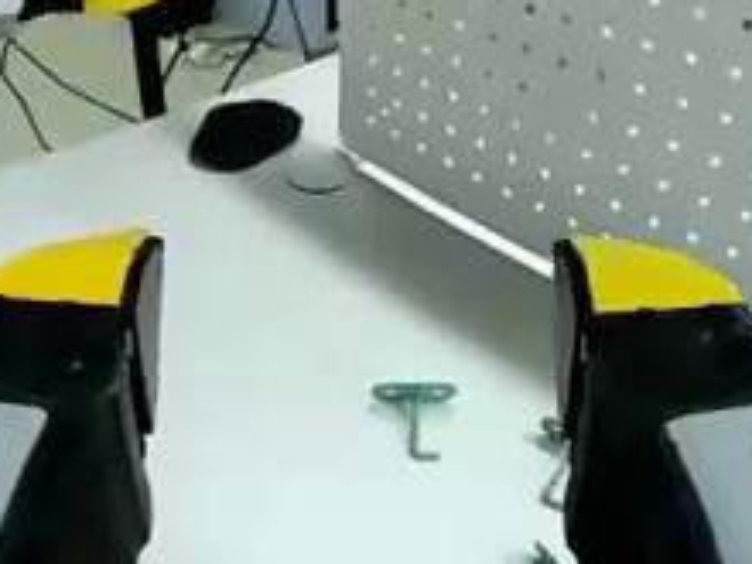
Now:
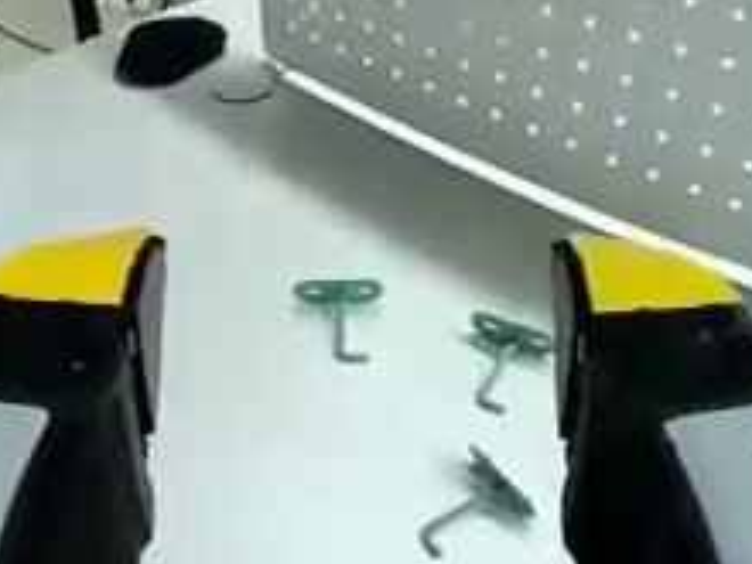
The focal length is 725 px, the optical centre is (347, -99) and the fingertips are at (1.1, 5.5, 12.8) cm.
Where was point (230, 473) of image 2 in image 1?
[290, 545]
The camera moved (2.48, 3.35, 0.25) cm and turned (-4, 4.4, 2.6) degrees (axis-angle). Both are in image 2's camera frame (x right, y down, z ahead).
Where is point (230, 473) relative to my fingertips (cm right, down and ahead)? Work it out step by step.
Same point in image 1: (290, 545)
Lens distortion: too large to triangulate
Depth ≈ 22.9 cm
Right of the camera ≈ -4.9 cm
Down from the camera ≈ 23.8 cm
Offset = (right, down, depth) - fingertips = (-4.9, 23.8, 22.9) - (1.1, 5.5, 12.8) = (-6.0, 18.3, 10.1) cm
If I closed now, would that point be between the fingertips? no
